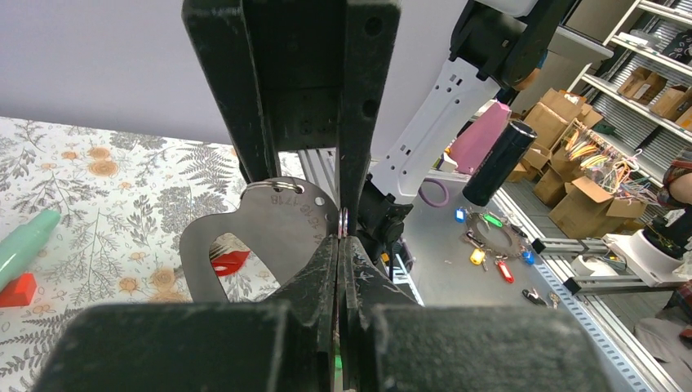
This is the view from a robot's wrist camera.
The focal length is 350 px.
Compute the depth of point (459, 111) in camera coordinates. Report lengths in cm. Round it. Leave out the unit. 43
How far away from the viewer does point (452, 121) sit? Report lengths in cm. Round it. Leave out the unit. 43
Let me know the depth of point (520, 251). Report lengths in cm. Round it. Leave out the unit. 77
Which of point (628, 91) and point (286, 38) is at the front, depth-wise? point (286, 38)
Find the depth of point (561, 300). Report lengths in cm. Round it. Leave out the unit. 69
quick q: point (561, 187) under 400 centimeters from the cam? Answer yes or no. yes
Distance, point (561, 187) to point (561, 300)? Report lengths in cm. Round it. Leave out the unit. 273
Can you estimate how far point (286, 38) is from point (459, 111)? Report lengths in cm. Round it. Leave out the unit. 33
